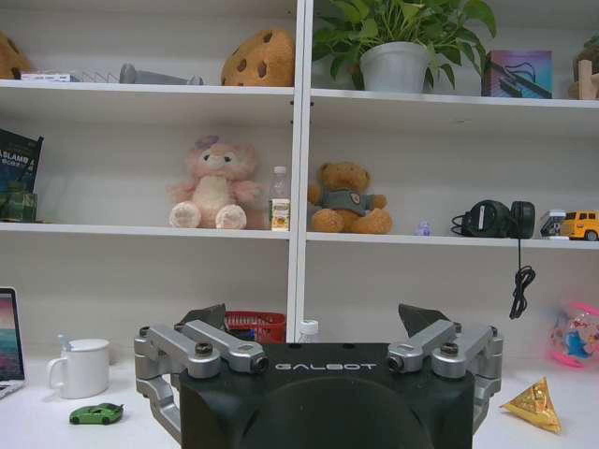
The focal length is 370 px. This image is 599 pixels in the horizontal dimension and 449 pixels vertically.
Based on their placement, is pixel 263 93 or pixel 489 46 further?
pixel 489 46

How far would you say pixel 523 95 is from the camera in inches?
37.85

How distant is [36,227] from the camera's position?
85.2cm

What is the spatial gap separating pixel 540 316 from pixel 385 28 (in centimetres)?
94.3

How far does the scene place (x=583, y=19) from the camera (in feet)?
3.634

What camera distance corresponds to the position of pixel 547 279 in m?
1.106

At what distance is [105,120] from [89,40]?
276 mm

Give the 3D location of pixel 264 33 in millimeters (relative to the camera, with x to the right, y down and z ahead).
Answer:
(-86, -526, 995)

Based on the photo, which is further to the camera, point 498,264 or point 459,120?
point 498,264

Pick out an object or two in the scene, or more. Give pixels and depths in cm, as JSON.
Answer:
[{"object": "white mug", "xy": [82, 368], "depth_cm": 71.2}, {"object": "tiny green toy car", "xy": [96, 412], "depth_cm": 62.1}]

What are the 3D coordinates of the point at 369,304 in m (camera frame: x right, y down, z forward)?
(0.218, 0.234, 1.096)

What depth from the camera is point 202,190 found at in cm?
96.7

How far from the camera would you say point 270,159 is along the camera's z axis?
110.6 centimetres

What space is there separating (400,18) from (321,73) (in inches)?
11.12

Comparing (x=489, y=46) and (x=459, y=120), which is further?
(x=489, y=46)

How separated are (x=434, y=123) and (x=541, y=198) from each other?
42.5cm

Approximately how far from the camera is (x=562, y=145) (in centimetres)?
112.8

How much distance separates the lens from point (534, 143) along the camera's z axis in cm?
112.6
